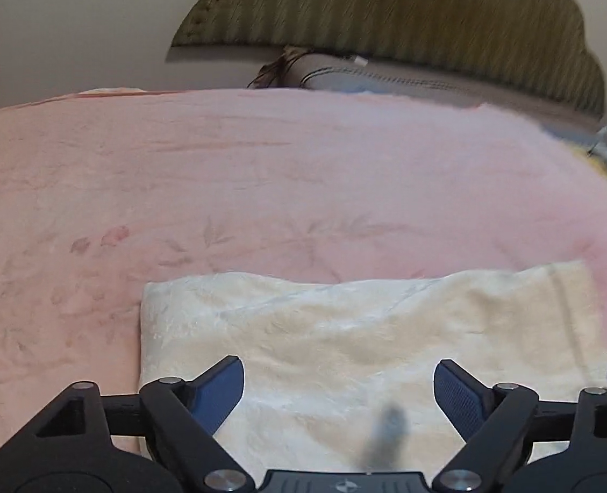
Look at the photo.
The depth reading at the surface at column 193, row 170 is 14.8 inches.
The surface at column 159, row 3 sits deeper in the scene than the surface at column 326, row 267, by 32.9 inches.
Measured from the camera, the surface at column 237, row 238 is 11.8 inches away.
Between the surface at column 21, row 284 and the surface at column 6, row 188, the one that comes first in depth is the surface at column 21, row 284.
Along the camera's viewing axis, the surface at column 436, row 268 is 11.7 inches out.
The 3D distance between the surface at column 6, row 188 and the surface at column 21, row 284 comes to 6.2 inches.
